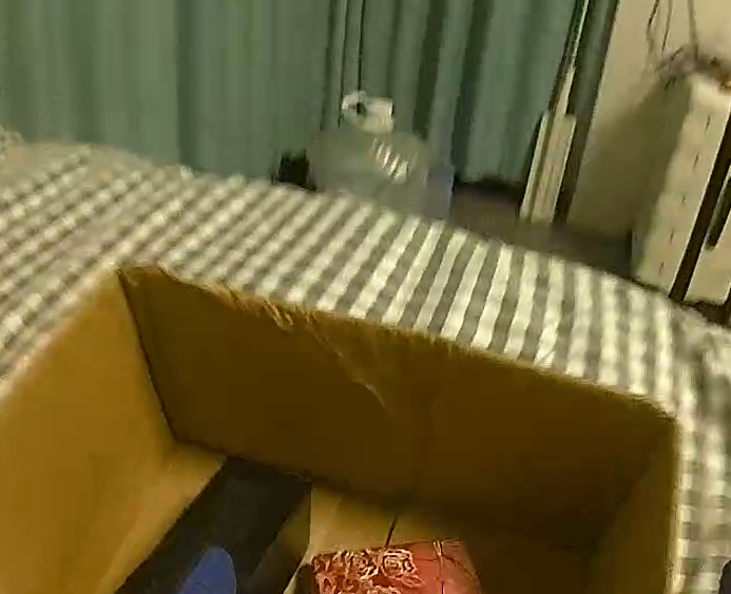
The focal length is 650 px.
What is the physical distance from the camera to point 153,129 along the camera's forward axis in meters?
1.485

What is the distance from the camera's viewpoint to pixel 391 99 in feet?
7.195

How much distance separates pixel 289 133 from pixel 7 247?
1.741 metres

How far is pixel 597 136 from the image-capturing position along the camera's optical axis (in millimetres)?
1916

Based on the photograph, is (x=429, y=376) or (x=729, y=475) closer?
(x=429, y=376)

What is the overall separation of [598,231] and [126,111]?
1.496 metres

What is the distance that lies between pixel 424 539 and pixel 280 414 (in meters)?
0.081

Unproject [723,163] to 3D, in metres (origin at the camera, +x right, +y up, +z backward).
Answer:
(0.840, 0.344, -1.375)

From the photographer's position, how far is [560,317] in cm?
37.8

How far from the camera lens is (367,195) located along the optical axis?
1.551m

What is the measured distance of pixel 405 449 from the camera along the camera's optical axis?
252 millimetres

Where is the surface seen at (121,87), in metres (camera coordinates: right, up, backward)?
(-0.557, 0.472, -1.340)

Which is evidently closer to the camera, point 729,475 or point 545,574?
point 545,574

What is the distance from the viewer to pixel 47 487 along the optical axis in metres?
0.217

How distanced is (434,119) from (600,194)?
610mm

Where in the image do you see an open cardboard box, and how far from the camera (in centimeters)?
[376, 378], 23.3 centimeters

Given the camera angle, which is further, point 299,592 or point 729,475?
point 729,475

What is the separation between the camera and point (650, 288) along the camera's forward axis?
1.624m
